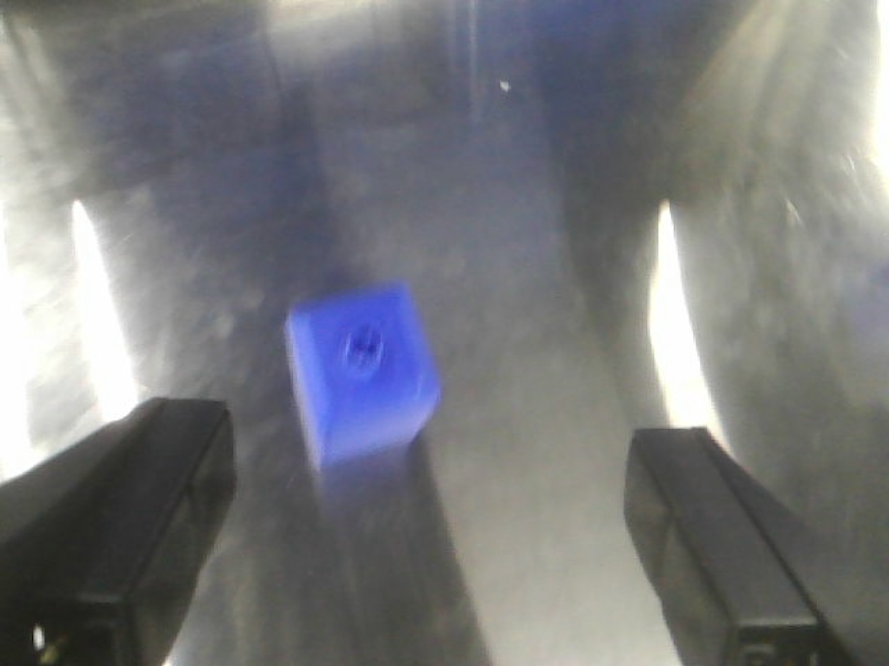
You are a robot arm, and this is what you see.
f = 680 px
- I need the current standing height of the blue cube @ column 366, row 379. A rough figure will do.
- roughly 70 millimetres
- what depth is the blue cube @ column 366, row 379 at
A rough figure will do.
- roughly 227 millimetres
